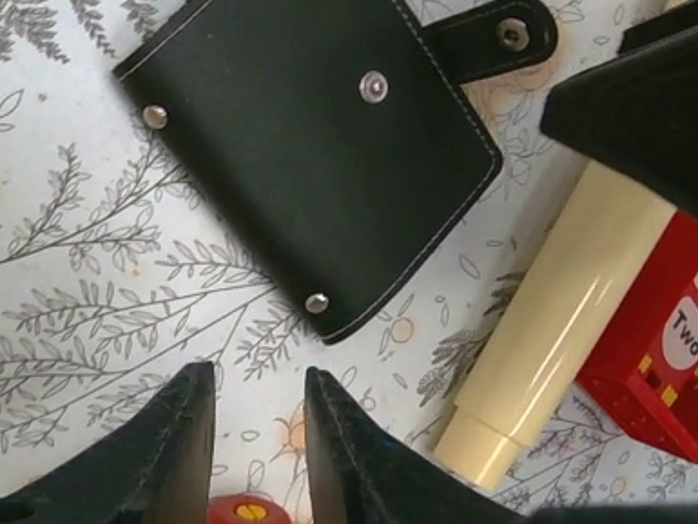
> Distance of the card holder at (301, 91) from the lens? [centimeters] Answer in JSON.
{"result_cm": 19.8}
> The gripper needs to line up with the card holder at (301, 91); what side-to-side move does that take? [centimeters] Answer in JSON. Use signs: + is right.
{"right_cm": 1.2}
